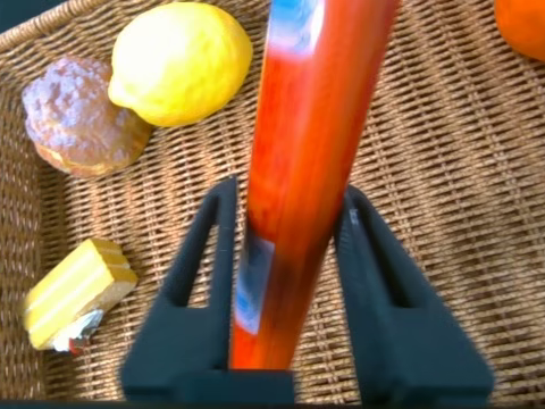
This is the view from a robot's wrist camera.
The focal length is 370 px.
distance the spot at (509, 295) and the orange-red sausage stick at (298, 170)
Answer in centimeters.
14.3 cm
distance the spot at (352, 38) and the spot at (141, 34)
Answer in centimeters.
16.0 cm
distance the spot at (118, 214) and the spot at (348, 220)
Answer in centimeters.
18.7 cm
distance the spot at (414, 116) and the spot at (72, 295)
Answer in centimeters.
22.1 cm
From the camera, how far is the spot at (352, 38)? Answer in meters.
0.080 m
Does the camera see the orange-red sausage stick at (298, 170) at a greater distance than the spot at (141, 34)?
no
